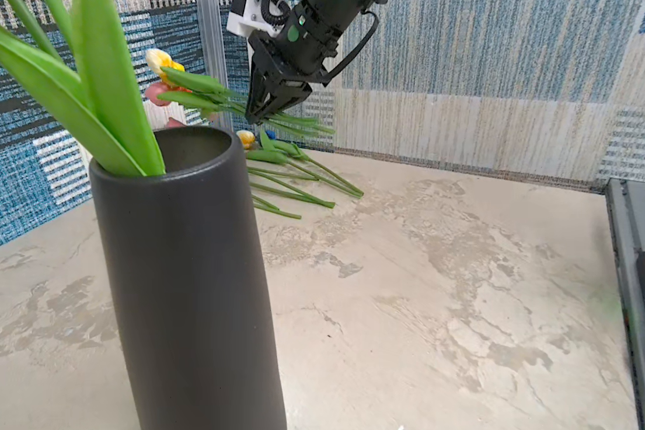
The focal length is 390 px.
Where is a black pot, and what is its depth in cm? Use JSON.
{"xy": [178, 230], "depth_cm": 16.5}
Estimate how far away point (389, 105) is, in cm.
71.8
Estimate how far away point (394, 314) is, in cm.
38.9
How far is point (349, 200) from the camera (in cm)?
59.4
